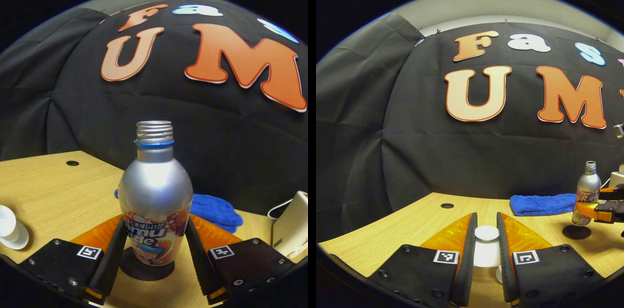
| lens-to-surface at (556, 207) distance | 16 inches |
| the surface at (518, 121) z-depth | 21 inches |
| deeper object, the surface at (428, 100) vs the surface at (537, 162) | the surface at (428, 100) |
